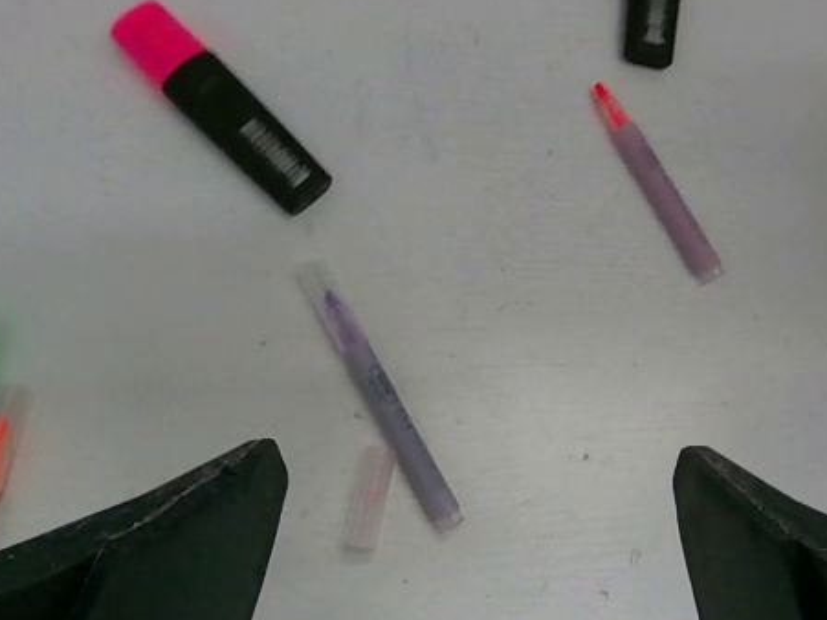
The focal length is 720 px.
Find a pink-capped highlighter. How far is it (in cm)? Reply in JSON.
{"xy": [171, 55], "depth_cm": 28.6}
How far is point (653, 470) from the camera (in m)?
0.30
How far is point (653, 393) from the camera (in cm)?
31.1
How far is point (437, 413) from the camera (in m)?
0.29
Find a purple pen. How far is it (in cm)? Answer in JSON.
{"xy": [659, 189], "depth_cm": 32.5}
